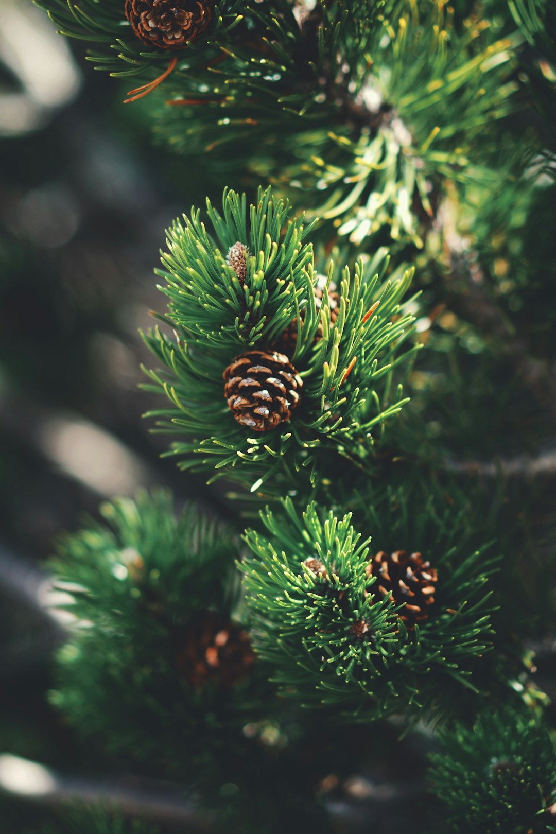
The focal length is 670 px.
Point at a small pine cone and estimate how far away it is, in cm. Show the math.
Pixel: (262, 388)
Edges: (258, 350), (266, 430)
Size in pixels = sqrt((266 - 258)**2 + (430 - 350)**2) = 80 px
Actual size ~ 4.0 cm
Distance = focal length * actual size / size in pixels = 670 * 4.0 / 80 = 33.5 cm
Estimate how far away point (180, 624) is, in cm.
48.4
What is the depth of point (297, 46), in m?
0.374
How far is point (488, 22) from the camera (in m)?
0.436
